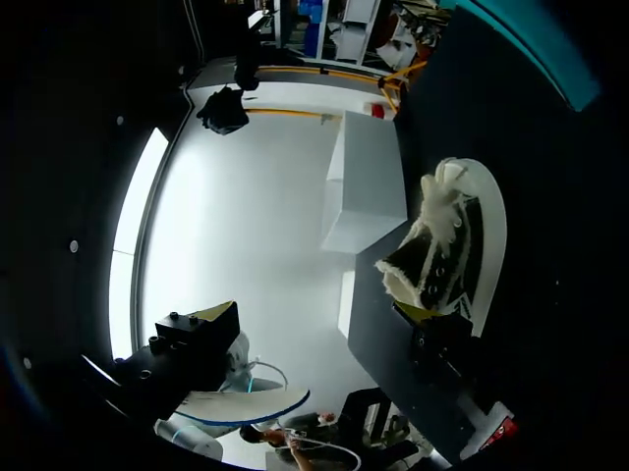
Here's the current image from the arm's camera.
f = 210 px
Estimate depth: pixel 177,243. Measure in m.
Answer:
Somewhere near 1.59m.
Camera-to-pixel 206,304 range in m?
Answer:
The depth is 1.50m.
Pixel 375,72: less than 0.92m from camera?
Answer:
No.
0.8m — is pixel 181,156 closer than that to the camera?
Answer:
No.
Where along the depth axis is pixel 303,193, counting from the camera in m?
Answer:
Depth: 1.75m.
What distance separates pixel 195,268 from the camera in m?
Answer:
Around 1.56m.
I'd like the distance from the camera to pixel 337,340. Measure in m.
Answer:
I'd estimate 1.52m.
